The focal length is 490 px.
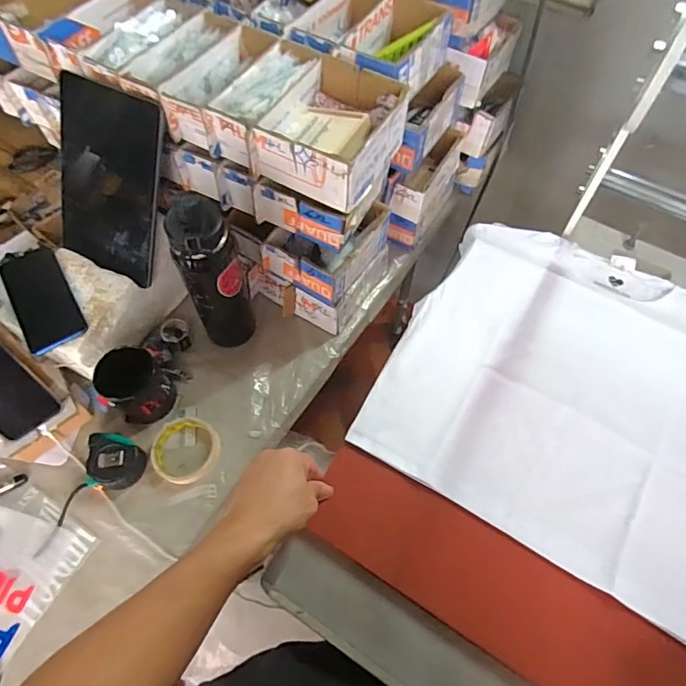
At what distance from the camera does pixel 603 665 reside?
476 mm

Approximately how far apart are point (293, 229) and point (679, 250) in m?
0.841

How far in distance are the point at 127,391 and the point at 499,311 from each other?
1.749ft

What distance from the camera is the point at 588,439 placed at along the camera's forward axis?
0.581 meters

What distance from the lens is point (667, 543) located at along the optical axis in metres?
0.517

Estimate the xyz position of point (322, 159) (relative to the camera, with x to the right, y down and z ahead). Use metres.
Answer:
(-0.023, -0.209, 0.554)

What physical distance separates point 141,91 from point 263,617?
3.038 feet

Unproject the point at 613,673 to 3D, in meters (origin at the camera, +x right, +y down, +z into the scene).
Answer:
(0.262, 0.320, 0.472)

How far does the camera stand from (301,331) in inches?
31.96

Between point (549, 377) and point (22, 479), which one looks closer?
point (549, 377)

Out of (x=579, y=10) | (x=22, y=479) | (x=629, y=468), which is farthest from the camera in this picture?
(x=579, y=10)

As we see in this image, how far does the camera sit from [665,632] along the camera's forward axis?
0.478 meters

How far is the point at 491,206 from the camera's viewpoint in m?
1.130

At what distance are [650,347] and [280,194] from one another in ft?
1.737

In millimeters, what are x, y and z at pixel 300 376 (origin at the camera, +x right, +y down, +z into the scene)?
(-67, 53, 776)

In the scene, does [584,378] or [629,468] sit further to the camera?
[584,378]

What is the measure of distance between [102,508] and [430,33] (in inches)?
31.21

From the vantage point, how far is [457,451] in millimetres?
567

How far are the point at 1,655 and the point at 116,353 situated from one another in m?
0.392

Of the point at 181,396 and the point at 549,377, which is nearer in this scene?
the point at 549,377

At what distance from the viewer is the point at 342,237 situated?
2.143 feet

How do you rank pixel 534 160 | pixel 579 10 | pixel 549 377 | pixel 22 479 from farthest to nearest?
pixel 534 160 → pixel 579 10 → pixel 22 479 → pixel 549 377

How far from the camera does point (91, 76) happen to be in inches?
25.38
